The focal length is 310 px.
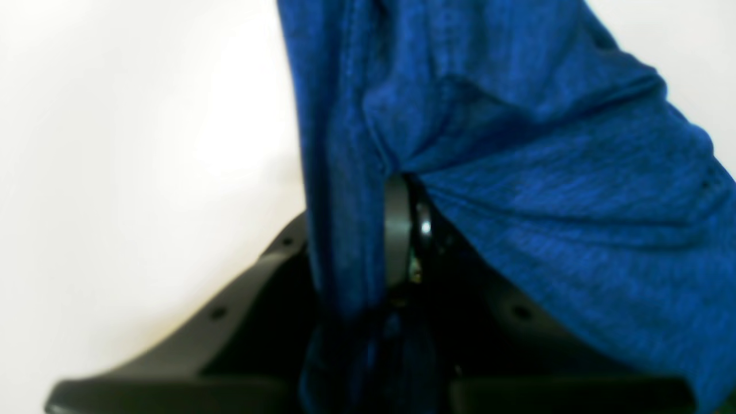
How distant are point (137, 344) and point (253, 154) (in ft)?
0.342

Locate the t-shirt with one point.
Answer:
(545,172)

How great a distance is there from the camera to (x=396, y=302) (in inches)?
3.95

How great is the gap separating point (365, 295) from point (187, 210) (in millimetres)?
77

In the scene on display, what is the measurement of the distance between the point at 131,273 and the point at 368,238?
106mm

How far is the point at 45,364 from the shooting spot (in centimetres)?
14.2

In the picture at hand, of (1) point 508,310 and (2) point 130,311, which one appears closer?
(1) point 508,310

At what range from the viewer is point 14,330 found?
13.8 cm

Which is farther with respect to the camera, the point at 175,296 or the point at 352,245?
the point at 175,296

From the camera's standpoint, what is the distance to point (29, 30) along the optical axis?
109 mm

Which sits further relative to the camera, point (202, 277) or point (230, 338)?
point (202, 277)

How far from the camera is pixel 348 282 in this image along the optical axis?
9.3cm

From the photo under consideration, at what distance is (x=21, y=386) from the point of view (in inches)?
5.73

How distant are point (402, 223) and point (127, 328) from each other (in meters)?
0.133

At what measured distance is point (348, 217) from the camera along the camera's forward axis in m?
0.095

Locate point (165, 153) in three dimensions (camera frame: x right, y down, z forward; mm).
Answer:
(-77, -21, 115)

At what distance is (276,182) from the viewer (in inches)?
4.60

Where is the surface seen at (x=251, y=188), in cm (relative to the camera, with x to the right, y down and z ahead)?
(-4.6, -0.8, 11.7)
